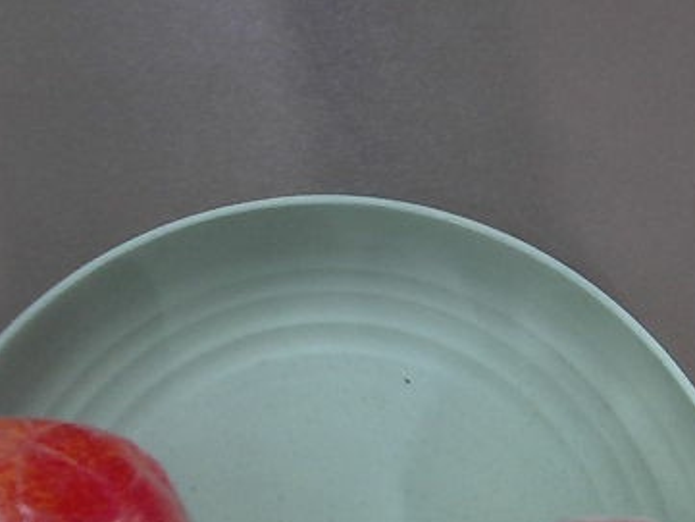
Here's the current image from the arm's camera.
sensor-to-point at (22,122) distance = 277 millimeters
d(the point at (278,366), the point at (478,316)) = 59 millimeters
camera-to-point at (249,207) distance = 240 millimeters
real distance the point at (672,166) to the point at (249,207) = 131 millimeters
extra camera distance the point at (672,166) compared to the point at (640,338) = 36 millimeters
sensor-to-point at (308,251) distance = 251 millimeters
